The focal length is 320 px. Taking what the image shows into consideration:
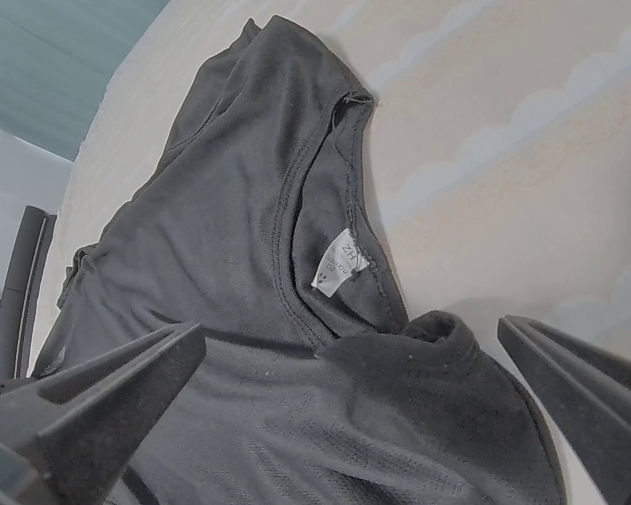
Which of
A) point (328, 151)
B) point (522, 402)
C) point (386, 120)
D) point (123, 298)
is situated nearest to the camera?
point (522, 402)

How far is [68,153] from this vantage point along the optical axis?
6.944 ft

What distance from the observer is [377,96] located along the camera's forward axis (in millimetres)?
163

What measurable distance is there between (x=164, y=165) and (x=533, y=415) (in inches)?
13.77

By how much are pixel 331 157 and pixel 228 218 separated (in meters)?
0.091

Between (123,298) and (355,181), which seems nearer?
(355,181)

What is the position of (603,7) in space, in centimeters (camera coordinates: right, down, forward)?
(13.1, -10.1, 8.2)

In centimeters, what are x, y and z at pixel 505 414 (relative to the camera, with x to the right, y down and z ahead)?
(6.1, 5.8, 9.7)

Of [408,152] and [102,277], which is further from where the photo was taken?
[102,277]

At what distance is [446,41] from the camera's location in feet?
0.451

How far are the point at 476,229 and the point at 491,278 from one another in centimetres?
2.0

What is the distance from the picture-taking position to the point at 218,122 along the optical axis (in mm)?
240

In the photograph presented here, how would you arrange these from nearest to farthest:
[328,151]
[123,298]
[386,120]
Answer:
[386,120], [328,151], [123,298]

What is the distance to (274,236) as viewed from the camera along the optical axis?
185 mm

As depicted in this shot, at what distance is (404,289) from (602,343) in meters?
0.077

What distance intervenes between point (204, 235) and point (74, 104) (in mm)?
2284

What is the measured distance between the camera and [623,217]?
0.082 meters

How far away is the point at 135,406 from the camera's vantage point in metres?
0.071

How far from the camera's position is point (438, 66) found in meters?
0.139

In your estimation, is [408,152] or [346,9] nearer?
[408,152]

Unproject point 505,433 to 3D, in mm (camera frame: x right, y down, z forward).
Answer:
(61, 64, 95)

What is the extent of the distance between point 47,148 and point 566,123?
3001mm

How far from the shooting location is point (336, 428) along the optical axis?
0.451 feet
